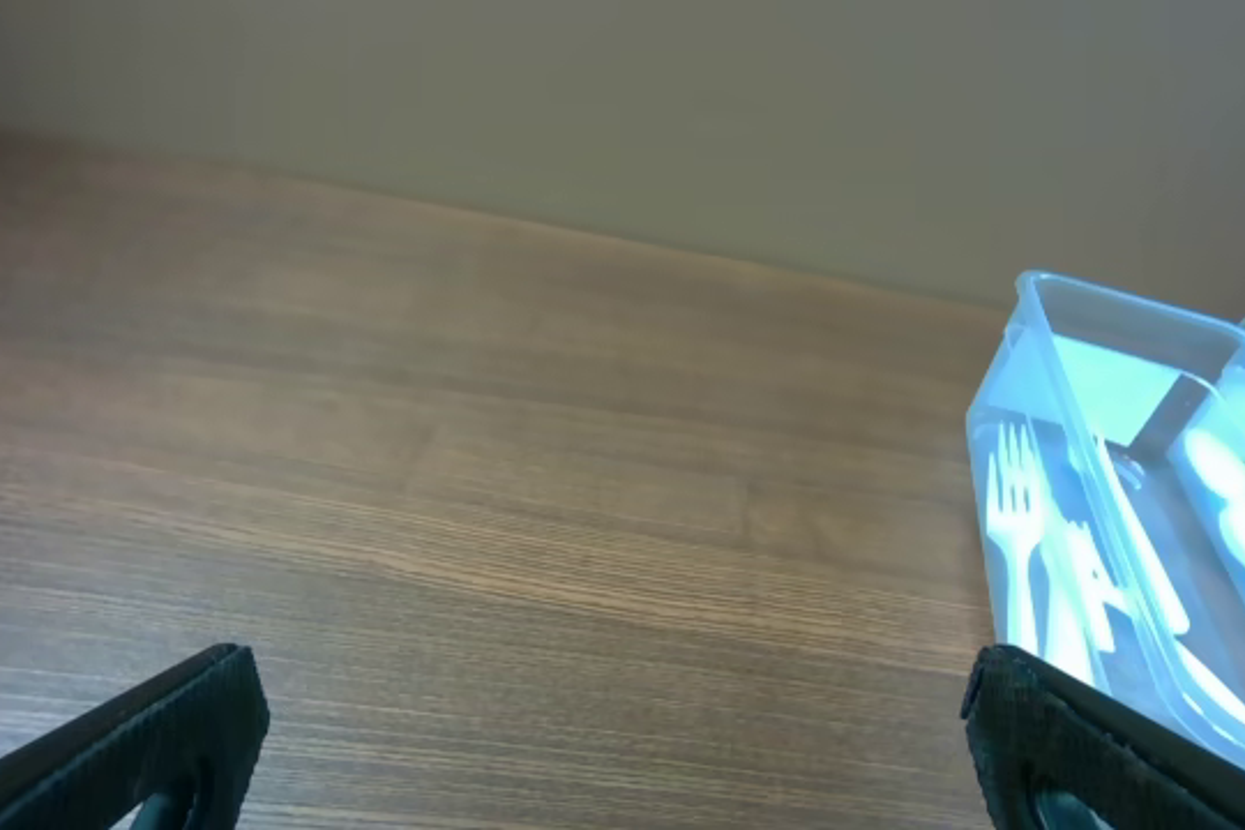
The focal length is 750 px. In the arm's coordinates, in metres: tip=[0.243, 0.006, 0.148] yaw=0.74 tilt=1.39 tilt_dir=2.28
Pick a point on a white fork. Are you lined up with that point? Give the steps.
White fork: pixel (1013, 487)
Spot straight below the gripper: below the image
Gap right in the image ≈ 0.227 m
Gap up in the image ≈ 0.226 m
Image right, in the arm's axes = (cos(yaw), sin(yaw)) = (cos(0.74), sin(0.74)) = (0.738, 0.674)
Image up, in the arm's axes = (-sin(yaw), cos(yaw)) = (-0.674, 0.738)
Move = gap right × image right + gap up × image up = 0.227 × (0.738, 0.674) + 0.226 × (-0.674, 0.738) = (0.015, 0.320) m
Target = tip + move = (0.243, 0.006) + (0.015, 0.320) = (0.258, 0.326) m
Distance to move = √(0.015² + 0.320²) = 0.320 m
Lined up (within 0.02 m)? 0.320 ≥ 0.02, so no
